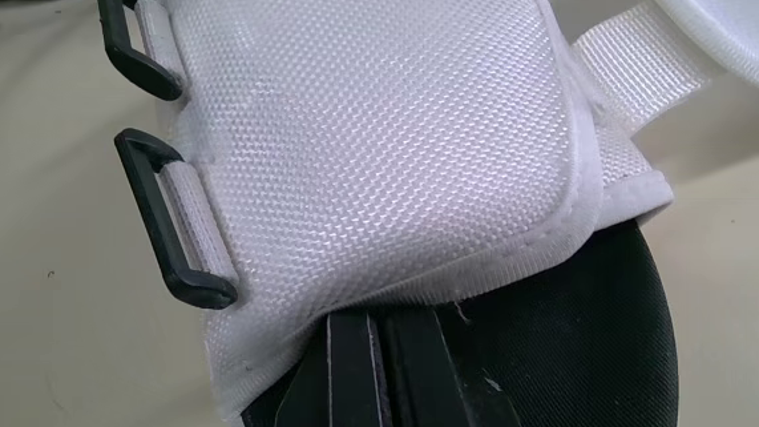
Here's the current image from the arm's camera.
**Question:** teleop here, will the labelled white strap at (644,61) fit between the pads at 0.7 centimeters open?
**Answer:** No.

